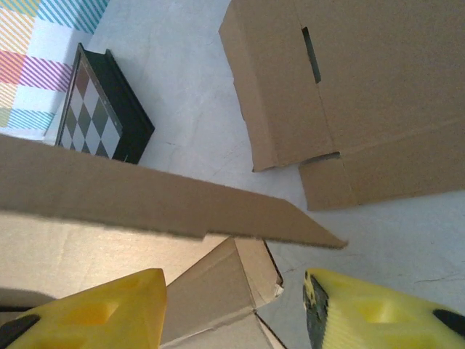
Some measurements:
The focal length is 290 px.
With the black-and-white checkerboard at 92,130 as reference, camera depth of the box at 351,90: closer.
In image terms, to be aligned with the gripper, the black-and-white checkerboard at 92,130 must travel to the right.
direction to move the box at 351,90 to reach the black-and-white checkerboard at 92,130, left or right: left
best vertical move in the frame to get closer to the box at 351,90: up
